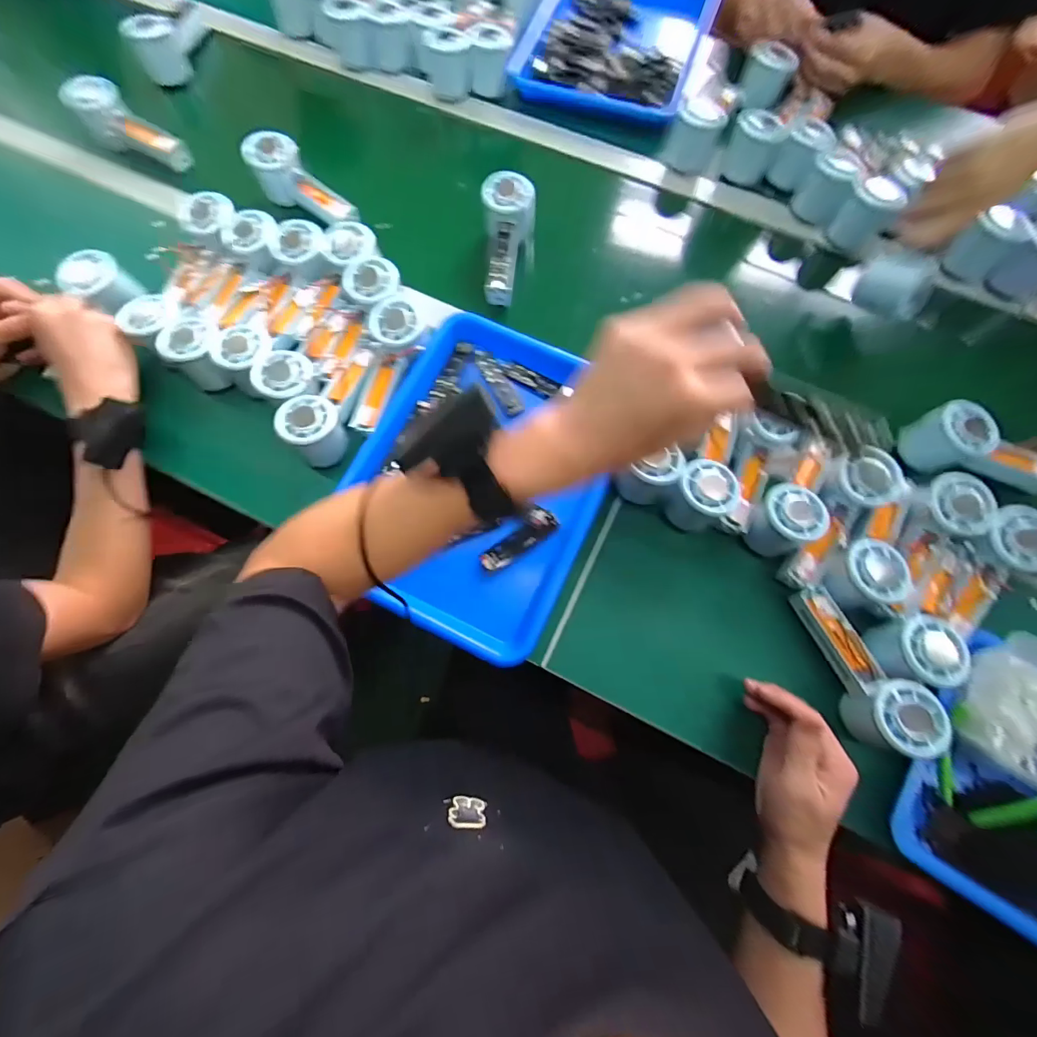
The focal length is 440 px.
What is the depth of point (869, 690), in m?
0.383
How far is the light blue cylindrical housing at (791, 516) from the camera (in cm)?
44.1
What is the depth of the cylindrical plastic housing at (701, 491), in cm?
45.1
